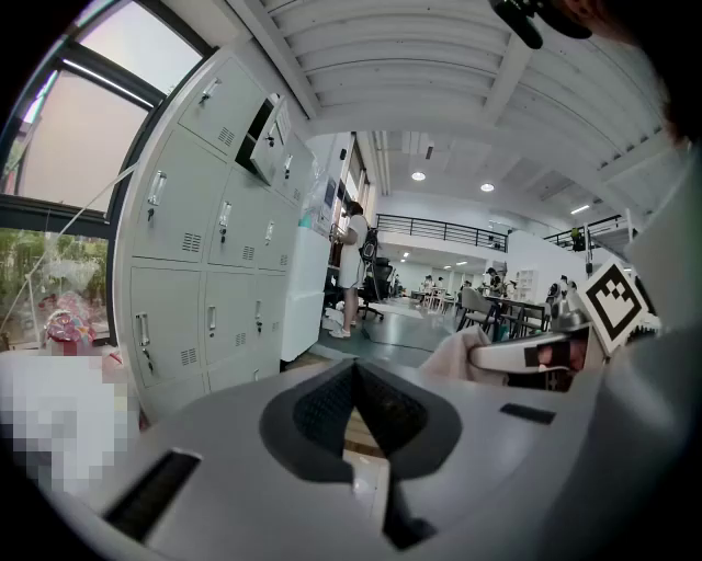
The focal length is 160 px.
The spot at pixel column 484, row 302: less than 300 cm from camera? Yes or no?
Yes

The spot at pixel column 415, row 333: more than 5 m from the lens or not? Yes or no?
No

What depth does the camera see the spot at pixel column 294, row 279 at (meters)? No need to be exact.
About 1.14 m

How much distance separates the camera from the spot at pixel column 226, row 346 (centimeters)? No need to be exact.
About 65 cm

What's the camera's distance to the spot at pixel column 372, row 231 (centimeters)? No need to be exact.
About 190 cm

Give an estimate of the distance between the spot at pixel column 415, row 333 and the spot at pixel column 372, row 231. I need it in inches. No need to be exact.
About 60 in

